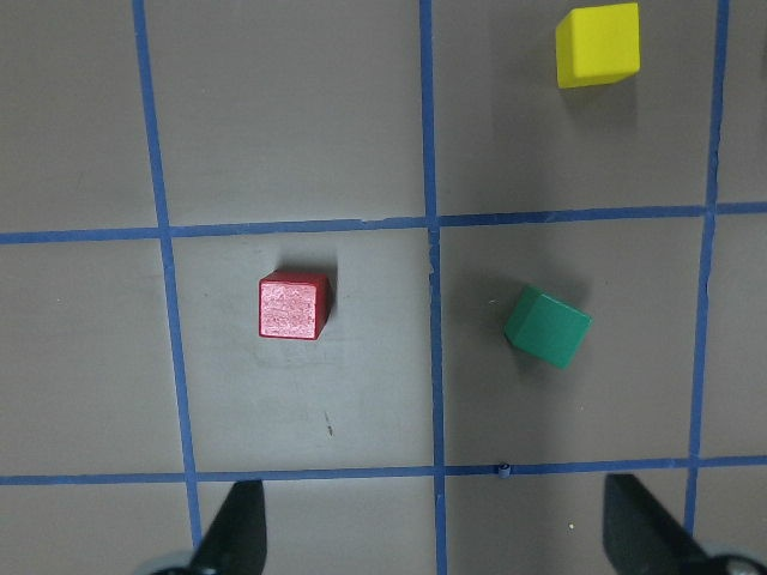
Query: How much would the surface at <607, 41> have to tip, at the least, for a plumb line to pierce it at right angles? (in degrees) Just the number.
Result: 2
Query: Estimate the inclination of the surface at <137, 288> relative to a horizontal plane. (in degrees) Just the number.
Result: 0
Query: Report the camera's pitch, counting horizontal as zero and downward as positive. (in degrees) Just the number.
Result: 75
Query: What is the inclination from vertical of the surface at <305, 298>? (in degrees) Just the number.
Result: 84
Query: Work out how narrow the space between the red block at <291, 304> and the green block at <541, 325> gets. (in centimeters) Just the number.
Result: 15.6
